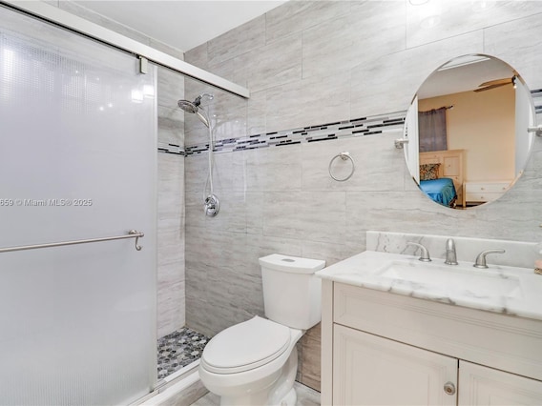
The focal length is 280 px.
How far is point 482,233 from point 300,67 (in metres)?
1.32

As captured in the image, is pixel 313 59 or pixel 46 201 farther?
pixel 313 59

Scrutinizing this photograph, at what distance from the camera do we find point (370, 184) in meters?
1.47

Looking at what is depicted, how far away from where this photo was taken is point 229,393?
1.23 metres

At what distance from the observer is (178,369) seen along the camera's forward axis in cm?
178

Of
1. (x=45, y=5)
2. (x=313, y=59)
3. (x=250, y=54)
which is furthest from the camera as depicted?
(x=250, y=54)

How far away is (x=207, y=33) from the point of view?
216 cm

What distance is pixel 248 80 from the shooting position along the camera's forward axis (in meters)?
1.99

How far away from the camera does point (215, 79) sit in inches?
70.6

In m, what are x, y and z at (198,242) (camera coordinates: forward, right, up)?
(2.34, -0.60, -0.33)

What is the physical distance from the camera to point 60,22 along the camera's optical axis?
46.2 inches

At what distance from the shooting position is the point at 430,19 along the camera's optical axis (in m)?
1.29

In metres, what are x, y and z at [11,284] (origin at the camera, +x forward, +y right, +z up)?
(1.16, -1.05, -0.33)

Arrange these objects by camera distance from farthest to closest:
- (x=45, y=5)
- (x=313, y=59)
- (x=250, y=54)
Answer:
(x=250, y=54)
(x=313, y=59)
(x=45, y=5)

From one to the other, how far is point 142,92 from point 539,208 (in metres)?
1.88

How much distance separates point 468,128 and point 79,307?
6.41 ft

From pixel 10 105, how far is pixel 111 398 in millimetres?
1401

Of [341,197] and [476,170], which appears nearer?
[476,170]

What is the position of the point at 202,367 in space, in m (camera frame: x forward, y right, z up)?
(1.26, -0.30, -0.73)

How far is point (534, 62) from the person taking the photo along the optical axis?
1.09 meters

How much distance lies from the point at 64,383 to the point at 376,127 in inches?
75.1

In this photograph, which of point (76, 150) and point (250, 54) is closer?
point (76, 150)

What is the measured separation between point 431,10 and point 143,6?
67.7 inches
